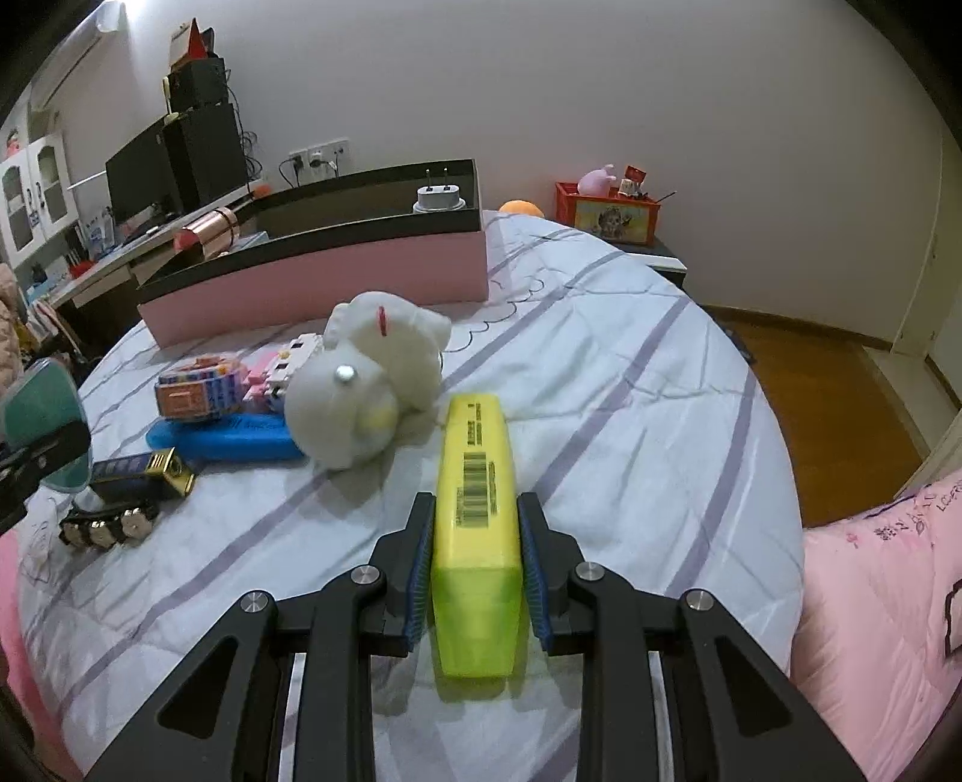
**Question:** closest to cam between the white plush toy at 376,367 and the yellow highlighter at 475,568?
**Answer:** Going with the yellow highlighter.

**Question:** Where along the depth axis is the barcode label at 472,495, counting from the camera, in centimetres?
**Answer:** Its depth is about 10.6 centimetres.

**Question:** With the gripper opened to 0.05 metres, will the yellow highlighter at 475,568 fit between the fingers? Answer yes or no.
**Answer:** yes

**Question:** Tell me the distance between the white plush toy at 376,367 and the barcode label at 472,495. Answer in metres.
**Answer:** About 0.052 metres, straight-line.

